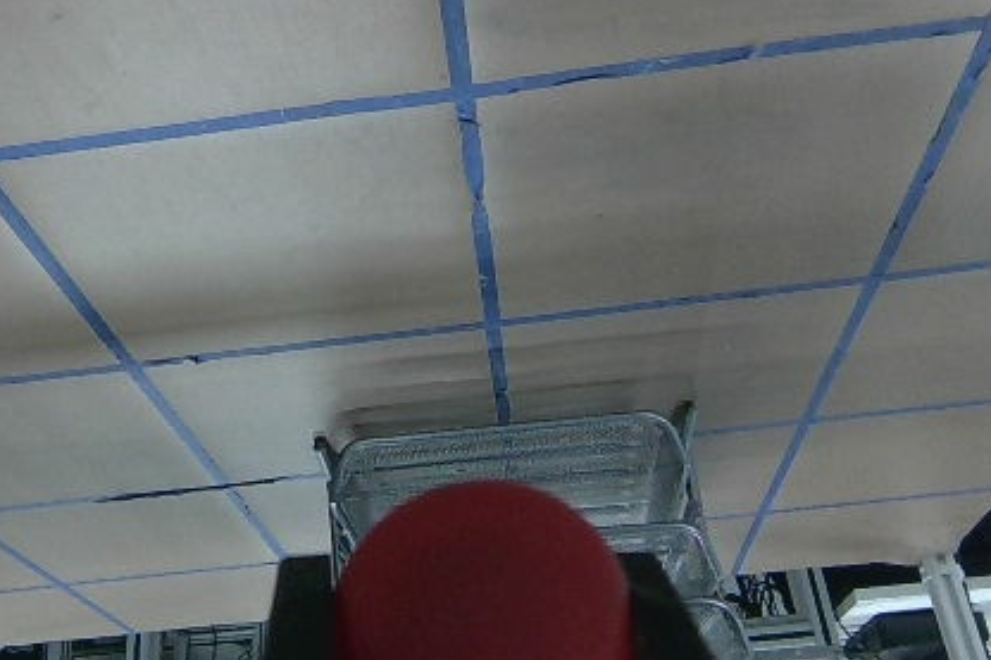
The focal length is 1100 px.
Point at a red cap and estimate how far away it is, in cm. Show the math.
Location: (482, 599)
Edge pixels: (337, 634), (630, 634)
Size in the image = 630 - 337 = 293 px
True size ≈ 3.5 cm
Depth = focal length * true size / size in the image = 1100 * 3.5 / 293 = 13.1 cm
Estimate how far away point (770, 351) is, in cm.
76.8
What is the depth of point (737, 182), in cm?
58.7
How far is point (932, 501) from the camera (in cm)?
107.6
